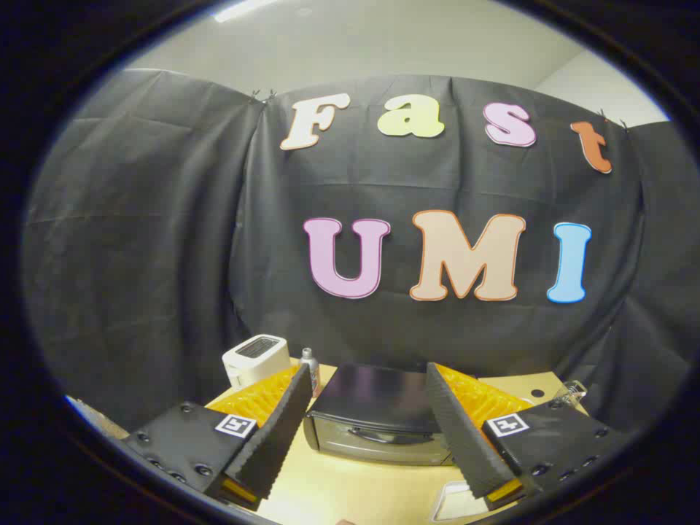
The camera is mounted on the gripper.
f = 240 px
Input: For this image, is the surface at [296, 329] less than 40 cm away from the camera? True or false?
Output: false
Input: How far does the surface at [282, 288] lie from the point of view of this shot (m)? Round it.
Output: Roughly 0.88 m.
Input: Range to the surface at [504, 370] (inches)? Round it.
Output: Roughly 25 in from the viewpoint.
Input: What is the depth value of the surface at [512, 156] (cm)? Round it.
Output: It's roughly 58 cm from the lens.
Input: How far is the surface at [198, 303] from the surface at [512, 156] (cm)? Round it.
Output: My estimate is 129 cm.
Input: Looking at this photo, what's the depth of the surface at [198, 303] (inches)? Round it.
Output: 31 in from the camera.
